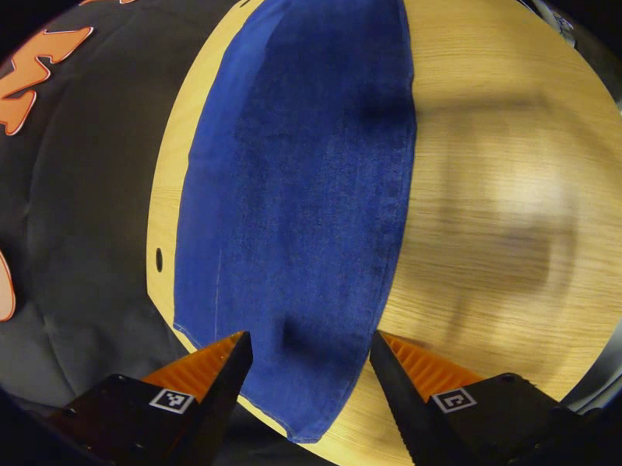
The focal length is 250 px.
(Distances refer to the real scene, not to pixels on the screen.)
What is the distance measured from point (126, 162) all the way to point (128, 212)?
158 millimetres

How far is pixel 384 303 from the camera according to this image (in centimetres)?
14.6

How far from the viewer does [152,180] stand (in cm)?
58.9

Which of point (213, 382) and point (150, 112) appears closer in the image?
point (213, 382)

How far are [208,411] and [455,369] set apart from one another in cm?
10.2

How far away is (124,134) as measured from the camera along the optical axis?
1.508 feet

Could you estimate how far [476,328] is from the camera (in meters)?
0.11

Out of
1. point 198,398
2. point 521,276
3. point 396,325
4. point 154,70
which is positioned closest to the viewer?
point 198,398

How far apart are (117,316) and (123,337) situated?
0.09 m

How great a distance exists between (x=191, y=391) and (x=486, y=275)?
0.15m

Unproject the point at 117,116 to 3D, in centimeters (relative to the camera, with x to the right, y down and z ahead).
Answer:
(-49.0, -33.7, 41.7)

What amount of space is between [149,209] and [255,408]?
2.060 ft

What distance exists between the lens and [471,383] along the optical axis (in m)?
0.07

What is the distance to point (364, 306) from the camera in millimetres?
153

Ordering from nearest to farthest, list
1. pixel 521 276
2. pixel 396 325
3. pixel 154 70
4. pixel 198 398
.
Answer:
pixel 198 398 → pixel 521 276 → pixel 396 325 → pixel 154 70

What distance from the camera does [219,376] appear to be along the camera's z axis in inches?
3.34

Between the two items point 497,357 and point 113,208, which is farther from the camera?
point 113,208

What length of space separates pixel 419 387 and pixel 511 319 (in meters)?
0.07

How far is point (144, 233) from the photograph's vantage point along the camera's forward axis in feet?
1.99

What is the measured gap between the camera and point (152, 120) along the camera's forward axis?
1.705ft

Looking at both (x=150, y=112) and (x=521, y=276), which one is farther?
(x=150, y=112)

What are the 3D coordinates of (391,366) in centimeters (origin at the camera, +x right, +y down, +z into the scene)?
(3.8, 7.2, 9.8)

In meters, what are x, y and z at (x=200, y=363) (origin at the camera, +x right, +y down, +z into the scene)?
(-0.051, 0.069, 0.092)
